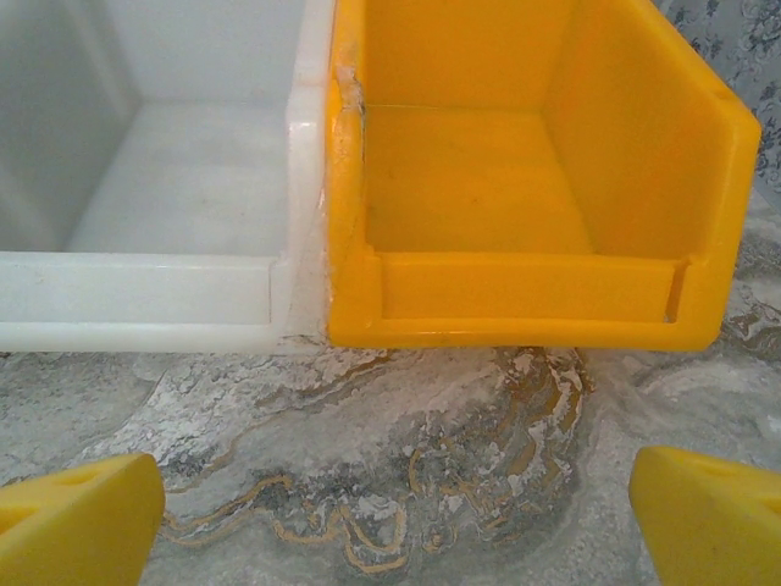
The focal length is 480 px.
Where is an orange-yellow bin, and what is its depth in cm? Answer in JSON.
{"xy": [541, 161], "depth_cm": 24.0}
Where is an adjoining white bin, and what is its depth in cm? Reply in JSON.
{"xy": [161, 121], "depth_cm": 25.1}
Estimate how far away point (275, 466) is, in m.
0.15
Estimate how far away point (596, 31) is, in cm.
20.8
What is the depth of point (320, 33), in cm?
15.6
